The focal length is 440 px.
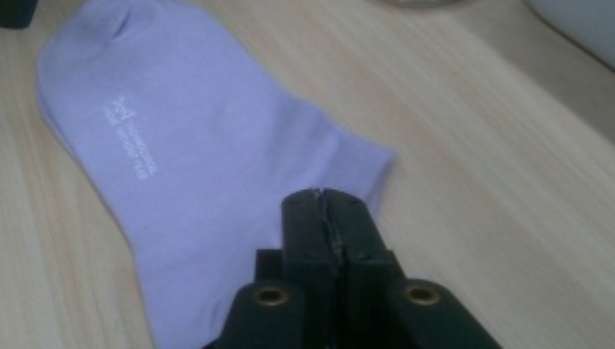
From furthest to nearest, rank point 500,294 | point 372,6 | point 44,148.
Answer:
point 372,6 → point 44,148 → point 500,294

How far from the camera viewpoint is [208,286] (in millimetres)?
138

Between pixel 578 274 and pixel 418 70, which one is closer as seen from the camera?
pixel 578 274

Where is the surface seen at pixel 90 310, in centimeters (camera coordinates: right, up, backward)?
(-7.0, -4.4, -13.3)

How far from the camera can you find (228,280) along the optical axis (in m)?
0.139

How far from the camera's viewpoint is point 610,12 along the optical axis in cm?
17.5

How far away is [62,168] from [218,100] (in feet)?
0.218

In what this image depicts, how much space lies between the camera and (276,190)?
15.7 centimetres

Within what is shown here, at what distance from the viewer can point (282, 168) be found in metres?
0.162

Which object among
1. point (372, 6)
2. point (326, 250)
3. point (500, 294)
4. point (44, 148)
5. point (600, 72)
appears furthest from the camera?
point (372, 6)

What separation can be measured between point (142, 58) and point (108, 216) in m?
0.076

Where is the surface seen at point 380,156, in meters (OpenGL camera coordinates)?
(0.027, 0.007, -0.165)

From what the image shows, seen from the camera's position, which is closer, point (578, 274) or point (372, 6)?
point (578, 274)

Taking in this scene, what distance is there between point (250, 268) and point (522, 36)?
15.6cm

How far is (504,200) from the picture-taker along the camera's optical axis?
155 millimetres

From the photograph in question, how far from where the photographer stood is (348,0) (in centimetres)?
21.3

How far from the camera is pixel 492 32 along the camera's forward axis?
0.200m

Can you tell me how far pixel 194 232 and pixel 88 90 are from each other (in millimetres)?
83

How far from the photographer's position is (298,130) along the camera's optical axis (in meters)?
0.172

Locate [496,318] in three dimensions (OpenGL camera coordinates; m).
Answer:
(0.057, -0.044, -0.134)

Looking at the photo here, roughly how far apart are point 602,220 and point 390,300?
0.124 metres

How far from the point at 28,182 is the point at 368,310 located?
0.482ft

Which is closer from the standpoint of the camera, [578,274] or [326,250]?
[326,250]
